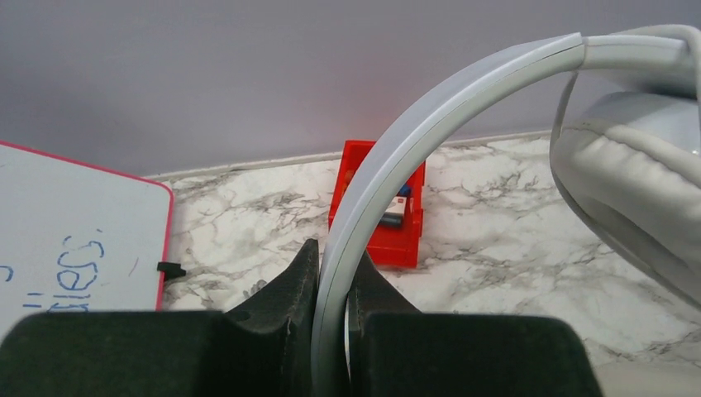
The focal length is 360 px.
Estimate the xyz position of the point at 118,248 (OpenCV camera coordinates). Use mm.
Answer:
(-332, 65, 500)

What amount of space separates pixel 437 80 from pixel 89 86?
1.682 ft

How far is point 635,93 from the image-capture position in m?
0.10

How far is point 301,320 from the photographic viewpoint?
7.8cm

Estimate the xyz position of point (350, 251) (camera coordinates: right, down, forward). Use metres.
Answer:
(-0.001, 0.013, 0.091)

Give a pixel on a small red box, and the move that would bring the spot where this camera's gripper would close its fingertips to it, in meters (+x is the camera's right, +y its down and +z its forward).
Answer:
(405, 248), offset (0.080, 0.046, 0.356)

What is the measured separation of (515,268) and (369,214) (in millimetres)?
464

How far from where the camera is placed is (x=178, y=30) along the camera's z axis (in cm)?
45.3

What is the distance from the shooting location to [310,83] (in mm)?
529

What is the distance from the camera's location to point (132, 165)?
0.66 meters

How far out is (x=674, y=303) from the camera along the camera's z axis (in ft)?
1.44

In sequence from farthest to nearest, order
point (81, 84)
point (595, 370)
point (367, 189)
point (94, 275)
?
point (81, 84) > point (94, 275) > point (367, 189) > point (595, 370)

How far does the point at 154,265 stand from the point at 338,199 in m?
0.29

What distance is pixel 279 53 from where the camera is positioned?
1.595 feet

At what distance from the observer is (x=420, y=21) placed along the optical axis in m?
0.46

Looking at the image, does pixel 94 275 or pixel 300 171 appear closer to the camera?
pixel 94 275

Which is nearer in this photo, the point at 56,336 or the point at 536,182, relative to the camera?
the point at 56,336

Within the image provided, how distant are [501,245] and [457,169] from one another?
0.15 meters
